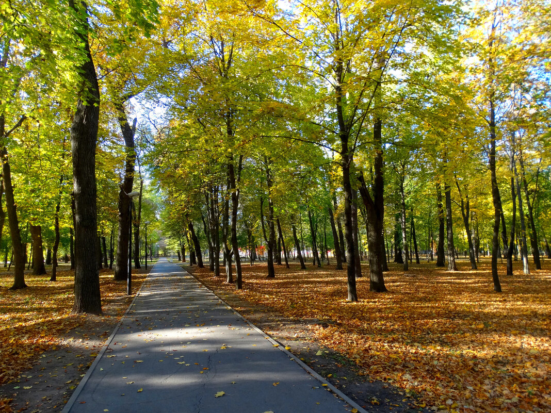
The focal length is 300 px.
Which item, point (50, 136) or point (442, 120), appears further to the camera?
point (50, 136)

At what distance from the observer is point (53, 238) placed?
2906 centimetres

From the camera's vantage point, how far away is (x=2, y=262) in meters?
65.2

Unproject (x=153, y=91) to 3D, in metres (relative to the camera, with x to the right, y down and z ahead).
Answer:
(-4.49, -4.24, 11.09)

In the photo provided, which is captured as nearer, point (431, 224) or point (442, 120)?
point (442, 120)

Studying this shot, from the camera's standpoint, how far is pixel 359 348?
5.62 meters

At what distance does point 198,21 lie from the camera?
1159cm

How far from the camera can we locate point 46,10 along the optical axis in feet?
18.9

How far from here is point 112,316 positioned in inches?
345

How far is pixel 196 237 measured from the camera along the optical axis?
112 ft

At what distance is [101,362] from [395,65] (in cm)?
943

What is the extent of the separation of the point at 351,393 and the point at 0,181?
19.2 m

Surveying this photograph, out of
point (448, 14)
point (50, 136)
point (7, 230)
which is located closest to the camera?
point (448, 14)

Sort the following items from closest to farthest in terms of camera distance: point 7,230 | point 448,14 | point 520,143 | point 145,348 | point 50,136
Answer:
point 145,348 < point 448,14 < point 520,143 < point 50,136 < point 7,230

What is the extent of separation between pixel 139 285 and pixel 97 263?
875cm

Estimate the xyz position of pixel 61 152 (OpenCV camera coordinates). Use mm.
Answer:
(-10254, -2573, 14438)

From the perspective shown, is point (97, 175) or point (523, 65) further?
point (97, 175)

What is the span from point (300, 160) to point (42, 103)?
8.74m

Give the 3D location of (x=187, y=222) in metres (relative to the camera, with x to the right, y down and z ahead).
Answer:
(-7.85, 1.46, 26.70)

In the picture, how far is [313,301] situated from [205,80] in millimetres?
8817

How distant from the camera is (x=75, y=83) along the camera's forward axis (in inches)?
270

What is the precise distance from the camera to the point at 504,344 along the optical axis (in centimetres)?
573

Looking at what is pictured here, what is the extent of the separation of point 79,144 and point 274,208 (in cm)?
1312
